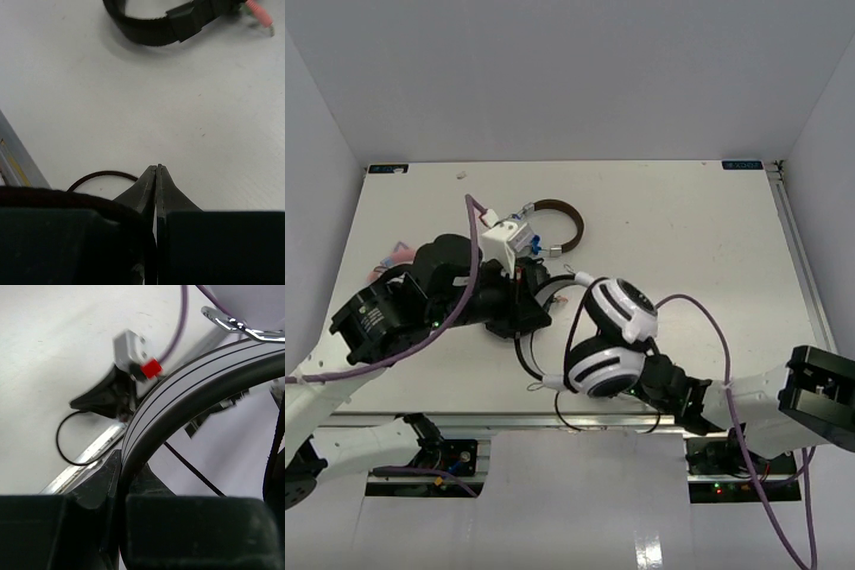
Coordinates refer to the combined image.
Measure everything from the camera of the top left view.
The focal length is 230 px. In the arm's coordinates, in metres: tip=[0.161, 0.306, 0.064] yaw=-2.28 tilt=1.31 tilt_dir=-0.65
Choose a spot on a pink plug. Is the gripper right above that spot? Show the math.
Pink plug: pixel (259, 15)
Spot straight below the gripper: (171, 189)
Offset right in the picture ≈ 0.087 m
Offset up in the picture ≈ 0.146 m
Picture right, in the arm's axes = (cos(yaw), sin(yaw)) = (cos(-2.28), sin(-2.28)) = (-0.651, -0.759)
Picture up, in the arm's axes = (-sin(yaw), cos(yaw)) = (0.759, -0.651)
Move = offset right × picture right + offset up × picture up = 0.087 × (-0.651, -0.759) + 0.146 × (0.759, -0.651) = (0.054, -0.161) m
New position = tip + move = (0.161, 0.306) + (0.054, -0.161) = (0.215, 0.145) m
Length of the move = √(0.054² + (-0.161)²) = 0.170 m
Lined up (within 0.02 m)? 0.170 ≥ 0.02, so no
